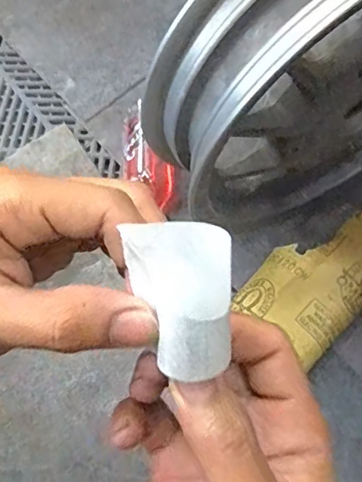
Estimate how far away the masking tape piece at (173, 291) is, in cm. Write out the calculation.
Opposite edges: (175, 221), (175, 381)
Actual size ≈ 5.2 cm
Apparent size = 381 − 221 = 160 px
Focal length ≈ 520 px
Depth = focal length × actual size / apparent size = 520 × 5.2 / 160 = 16.9 cm
